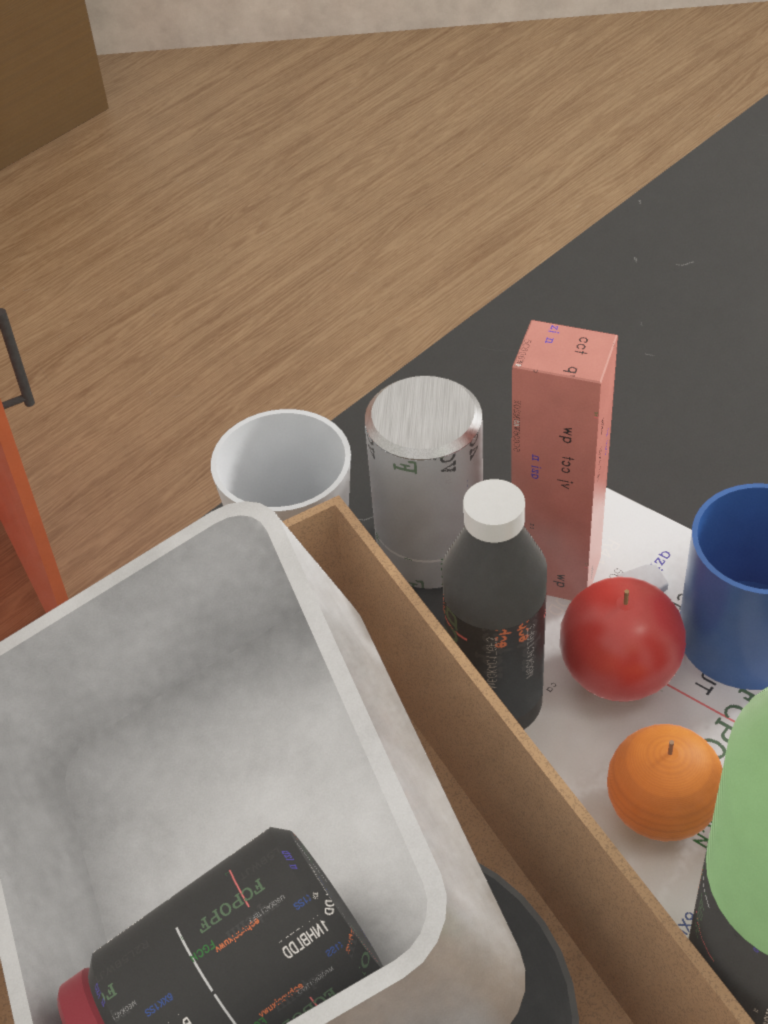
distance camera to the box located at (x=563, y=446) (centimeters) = 82
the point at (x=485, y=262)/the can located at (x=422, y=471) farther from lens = point at (x=485, y=262)
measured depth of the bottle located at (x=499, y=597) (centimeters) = 77
